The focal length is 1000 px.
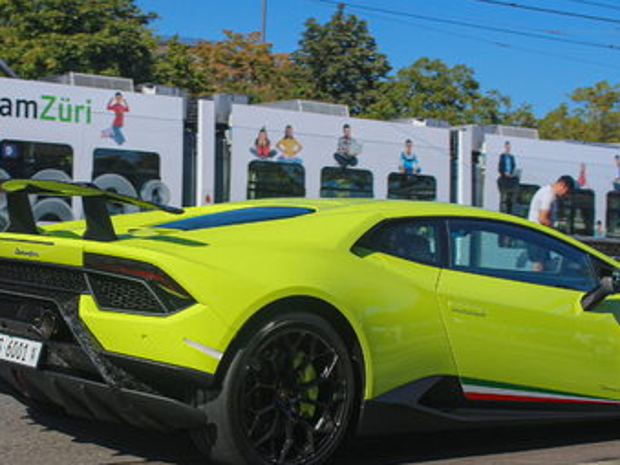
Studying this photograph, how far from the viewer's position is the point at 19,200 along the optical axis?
16.2 ft

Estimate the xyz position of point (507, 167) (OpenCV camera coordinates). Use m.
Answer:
(3.85, -1.27, 20.18)

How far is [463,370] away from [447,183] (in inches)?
568

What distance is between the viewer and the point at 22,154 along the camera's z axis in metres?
14.3

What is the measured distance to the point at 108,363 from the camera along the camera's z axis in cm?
432

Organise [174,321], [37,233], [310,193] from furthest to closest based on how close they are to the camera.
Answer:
[310,193]
[37,233]
[174,321]

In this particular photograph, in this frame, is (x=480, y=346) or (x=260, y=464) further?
(x=480, y=346)

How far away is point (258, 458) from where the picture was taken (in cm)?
447

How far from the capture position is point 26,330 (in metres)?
4.64

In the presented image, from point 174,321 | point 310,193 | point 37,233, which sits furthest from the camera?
point 310,193

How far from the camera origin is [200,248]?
15.0 feet

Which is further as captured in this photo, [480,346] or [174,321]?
[480,346]

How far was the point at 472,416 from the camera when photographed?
529 centimetres

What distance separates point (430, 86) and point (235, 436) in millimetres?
41852

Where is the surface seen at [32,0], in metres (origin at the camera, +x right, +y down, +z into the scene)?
(-9.71, -8.11, 34.51)

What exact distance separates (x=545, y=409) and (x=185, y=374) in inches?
91.8

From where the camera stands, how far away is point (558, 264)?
598 centimetres

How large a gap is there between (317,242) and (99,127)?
10805 millimetres

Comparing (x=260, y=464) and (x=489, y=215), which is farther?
(x=489, y=215)

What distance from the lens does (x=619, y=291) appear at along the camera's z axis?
6193mm

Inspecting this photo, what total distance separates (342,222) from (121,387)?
1464 millimetres

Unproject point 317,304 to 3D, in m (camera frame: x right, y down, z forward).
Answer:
(0.03, 0.33, 4.65)

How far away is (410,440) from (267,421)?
1.67m
